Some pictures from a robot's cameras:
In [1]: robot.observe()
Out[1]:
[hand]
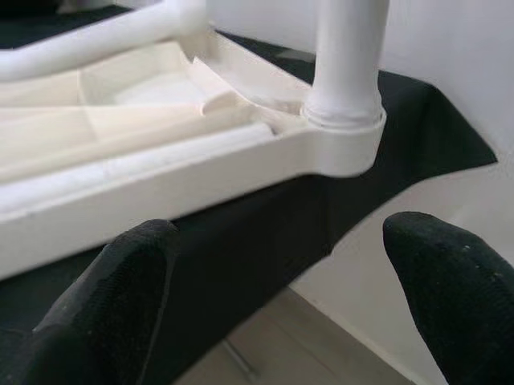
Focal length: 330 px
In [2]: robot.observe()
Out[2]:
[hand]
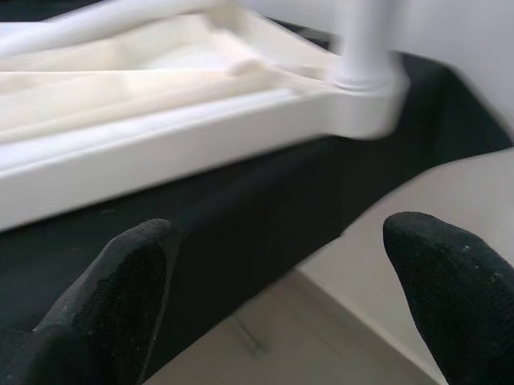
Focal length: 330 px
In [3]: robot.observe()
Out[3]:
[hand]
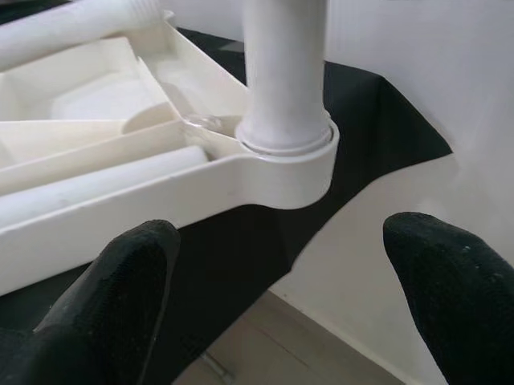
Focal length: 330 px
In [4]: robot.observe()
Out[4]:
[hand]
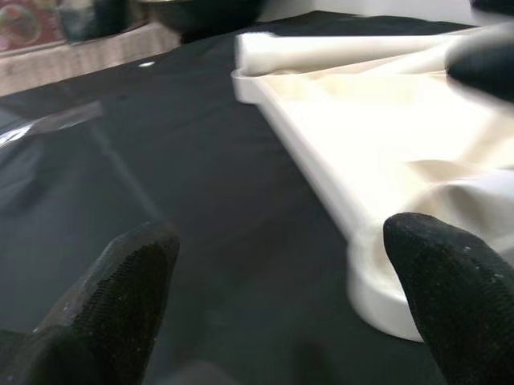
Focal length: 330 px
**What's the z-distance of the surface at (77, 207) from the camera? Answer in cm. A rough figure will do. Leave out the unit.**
29

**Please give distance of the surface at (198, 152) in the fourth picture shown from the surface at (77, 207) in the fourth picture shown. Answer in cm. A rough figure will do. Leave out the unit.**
12

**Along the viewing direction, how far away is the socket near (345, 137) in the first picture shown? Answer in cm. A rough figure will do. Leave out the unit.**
21

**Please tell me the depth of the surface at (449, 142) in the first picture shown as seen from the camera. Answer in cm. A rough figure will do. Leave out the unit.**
35

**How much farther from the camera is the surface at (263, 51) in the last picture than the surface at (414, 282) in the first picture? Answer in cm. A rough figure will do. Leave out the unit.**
31

